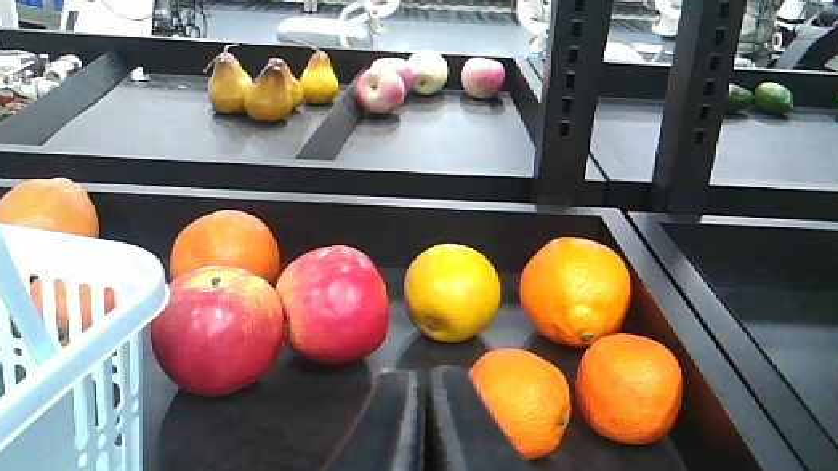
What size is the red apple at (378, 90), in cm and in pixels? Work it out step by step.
Actual size ≈ 7.8 cm
Edge pixels: (363, 106), (397, 72)
Apparent size = √((397 - 363)² + (106 - 72)²) = 48 px
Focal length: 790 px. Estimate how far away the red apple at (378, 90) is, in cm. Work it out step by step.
Depth = focal length · actual size / apparent size = 790 · 7.8 / 48 = 128.4 cm
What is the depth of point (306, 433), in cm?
55.7
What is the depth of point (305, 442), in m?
0.547
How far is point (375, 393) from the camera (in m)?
0.105
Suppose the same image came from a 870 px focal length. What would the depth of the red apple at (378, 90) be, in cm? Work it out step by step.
Depth = focal length · actual size / apparent size = 870 · 7.8 / 48 = 141.4 cm
